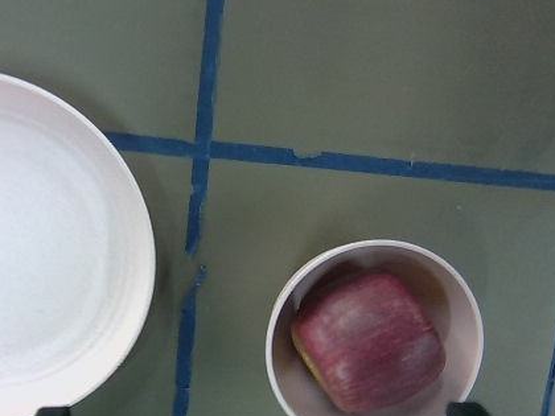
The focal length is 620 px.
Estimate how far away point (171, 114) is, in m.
0.358
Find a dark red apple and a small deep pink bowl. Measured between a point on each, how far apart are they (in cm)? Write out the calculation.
Dark red apple: at (366, 340), depth ≈ 31.7 cm
Small deep pink bowl: at (440, 288), depth ≈ 34.3 cm
Gap across the image ≈ 5.4 cm
Depth gap = 34.3 − 31.7 = 2.6 cm
Distance = √(gap across the image² + depth gap²) = √(5.4² + 2.6²) = 6.0 cm
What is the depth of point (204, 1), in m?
0.347
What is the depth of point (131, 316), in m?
0.357
